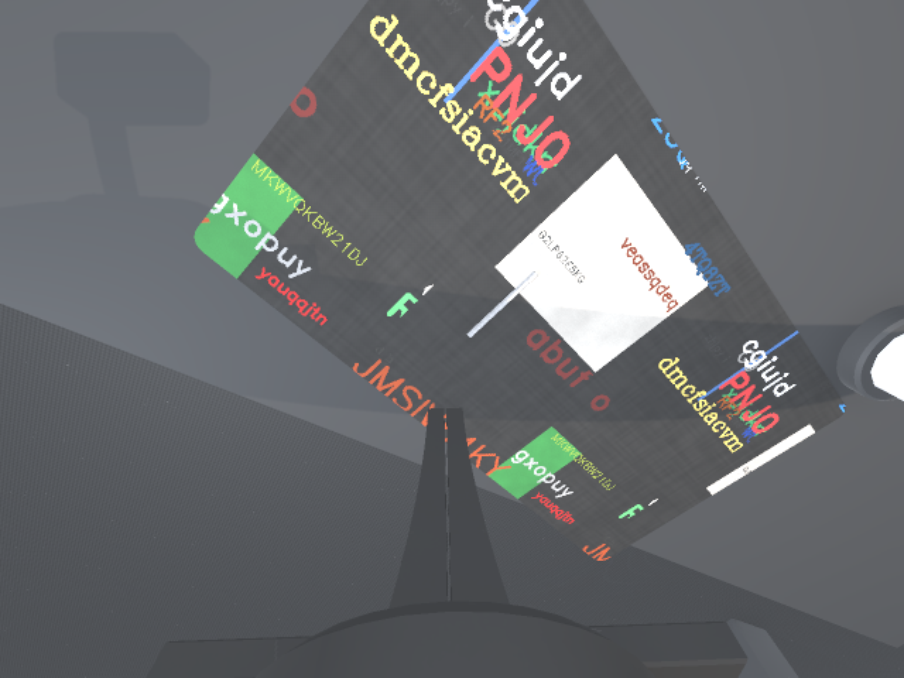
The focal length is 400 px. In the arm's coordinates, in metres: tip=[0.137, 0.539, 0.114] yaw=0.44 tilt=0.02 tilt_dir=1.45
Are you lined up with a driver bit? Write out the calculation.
Driver bit: pixel (503, 304)
Spot straight below the gripper: (439, 265)
Gap right in the image ≈ 0.053 m
Gap up in the image ≈ -0.033 m
Image right, in the arm's axes = (cos(yaw), sin(yaw)) = (cos(0.44), sin(0.44)) = (0.905, 0.426)
Image up, in the arm's axes = (-sin(yaw), cos(yaw)) = (-0.426, 0.905)
Move = gap right × image right + gap up × image up = 0.053 × (0.905, 0.426) + (-0.033) × (-0.426, 0.905) = (0.062, -0.007) m
Target = tip + move = (0.137, 0.539) + (0.062, -0.007) = (0.199, 0.532) m
Length of the move = √(0.062² + (-0.007)²) = 0.062 m
Lined up (within 0.02 m)? 0.062 ≥ 0.02, so no
